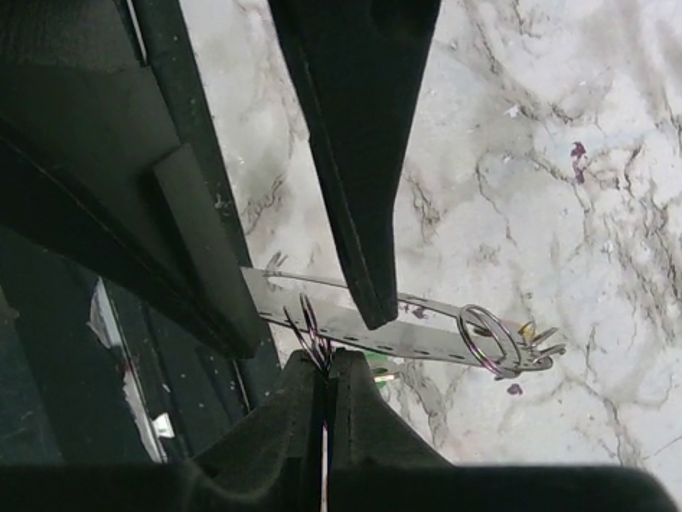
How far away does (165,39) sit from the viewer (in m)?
0.345

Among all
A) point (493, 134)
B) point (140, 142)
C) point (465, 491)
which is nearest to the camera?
point (465, 491)

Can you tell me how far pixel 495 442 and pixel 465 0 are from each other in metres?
0.271

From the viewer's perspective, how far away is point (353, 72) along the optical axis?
6.8 cm

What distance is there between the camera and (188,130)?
351mm

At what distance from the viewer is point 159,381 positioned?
0.359 metres

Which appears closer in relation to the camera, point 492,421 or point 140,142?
point 140,142

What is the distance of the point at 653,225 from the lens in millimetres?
340

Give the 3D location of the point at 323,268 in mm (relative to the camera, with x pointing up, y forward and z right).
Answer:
(-8, 350, -11)

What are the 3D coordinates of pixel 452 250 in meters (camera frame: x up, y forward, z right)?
(0.003, 0.346, 0.068)

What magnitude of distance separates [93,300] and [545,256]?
0.282 meters

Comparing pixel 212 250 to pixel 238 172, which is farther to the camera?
pixel 238 172

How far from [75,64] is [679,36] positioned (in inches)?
14.11

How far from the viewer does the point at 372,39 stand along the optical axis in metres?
0.065

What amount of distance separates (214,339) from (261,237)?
0.783 feet

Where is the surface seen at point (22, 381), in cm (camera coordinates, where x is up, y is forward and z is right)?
(-8.0, 36.1, -20.4)

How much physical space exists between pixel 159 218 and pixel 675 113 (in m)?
0.341

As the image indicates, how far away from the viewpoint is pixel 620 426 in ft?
1.151

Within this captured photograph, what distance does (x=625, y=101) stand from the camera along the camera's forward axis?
0.335 meters

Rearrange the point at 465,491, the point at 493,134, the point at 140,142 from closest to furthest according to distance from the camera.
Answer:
the point at 465,491 → the point at 140,142 → the point at 493,134

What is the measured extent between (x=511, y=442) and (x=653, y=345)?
10.9 centimetres

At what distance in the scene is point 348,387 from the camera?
0.107m

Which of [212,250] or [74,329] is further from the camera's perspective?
[74,329]
